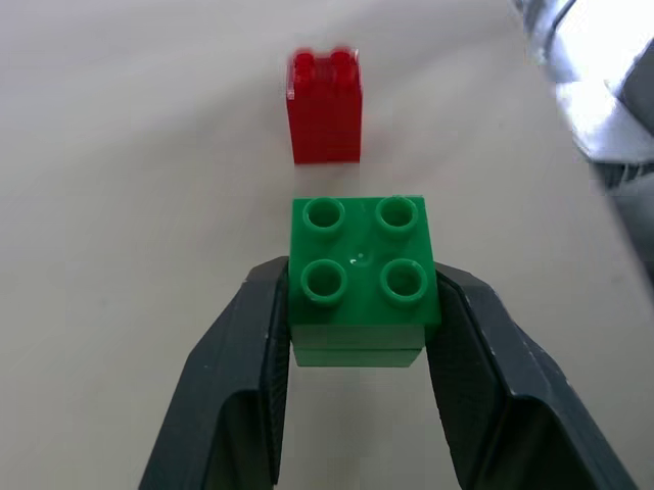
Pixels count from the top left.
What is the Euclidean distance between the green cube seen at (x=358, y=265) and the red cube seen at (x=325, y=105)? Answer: 10.7 centimeters
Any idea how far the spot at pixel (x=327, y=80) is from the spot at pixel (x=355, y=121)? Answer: 2.2 centimeters
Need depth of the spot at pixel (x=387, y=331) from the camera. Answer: 8.5 centimeters
